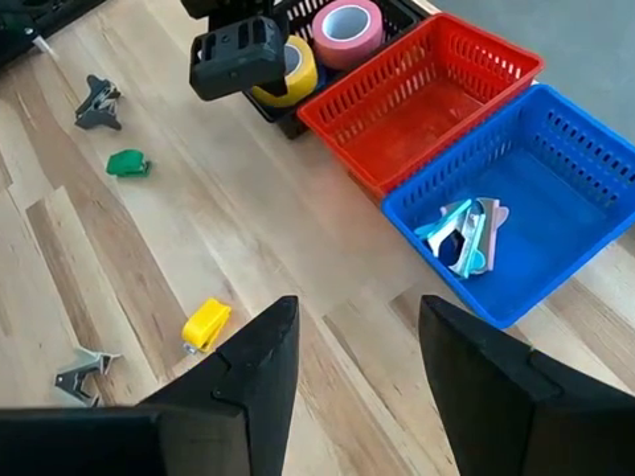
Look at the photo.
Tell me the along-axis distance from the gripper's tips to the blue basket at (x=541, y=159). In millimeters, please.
around 246 mm

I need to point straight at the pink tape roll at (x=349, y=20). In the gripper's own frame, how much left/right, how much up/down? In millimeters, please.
11 mm right and 104 mm up

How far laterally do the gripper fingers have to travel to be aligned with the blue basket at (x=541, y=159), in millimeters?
162 mm right

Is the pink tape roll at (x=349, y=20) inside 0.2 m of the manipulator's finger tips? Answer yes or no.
no

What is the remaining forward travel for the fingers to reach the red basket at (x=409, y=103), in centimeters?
around 31.0 cm

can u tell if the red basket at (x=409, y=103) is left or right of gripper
right

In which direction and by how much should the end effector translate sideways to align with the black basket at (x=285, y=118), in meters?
0.044 m left

